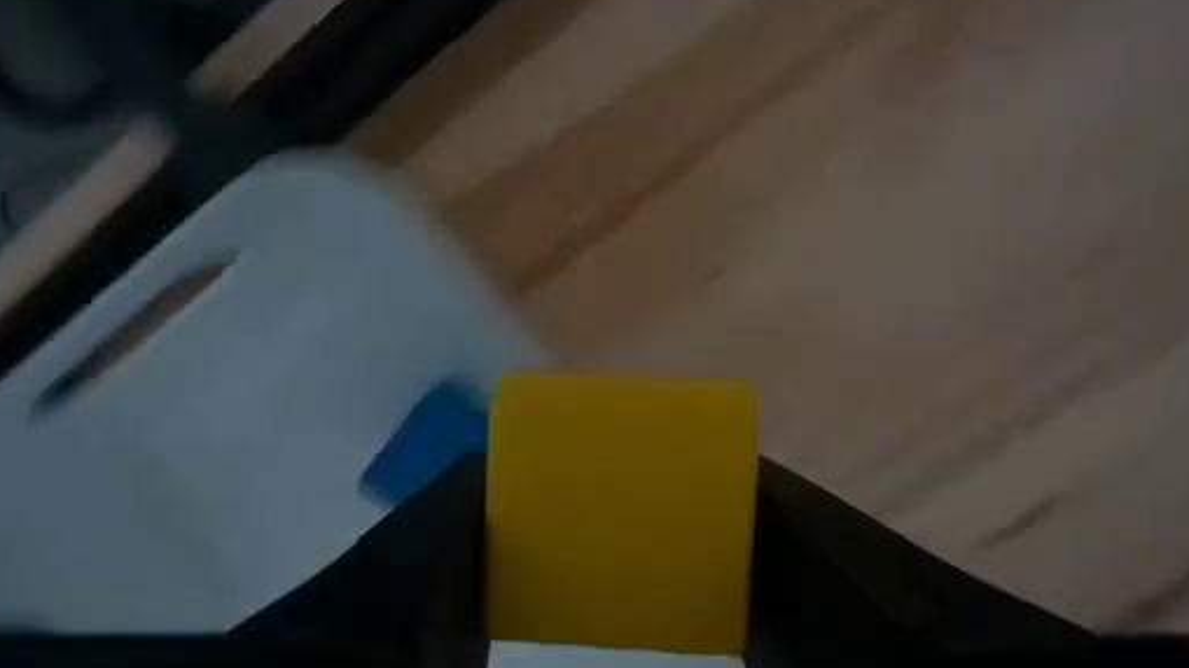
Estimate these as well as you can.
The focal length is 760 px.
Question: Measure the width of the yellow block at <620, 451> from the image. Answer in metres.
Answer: Roughly 0.03 m.

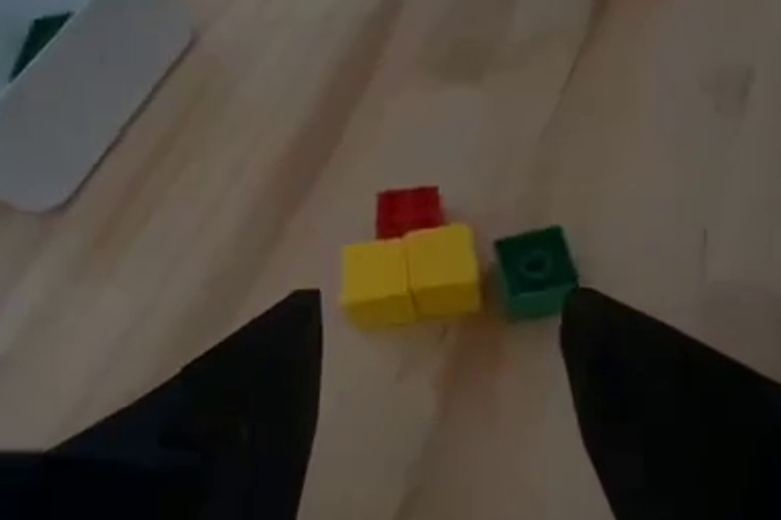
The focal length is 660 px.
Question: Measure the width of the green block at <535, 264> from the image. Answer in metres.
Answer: Roughly 0.03 m.

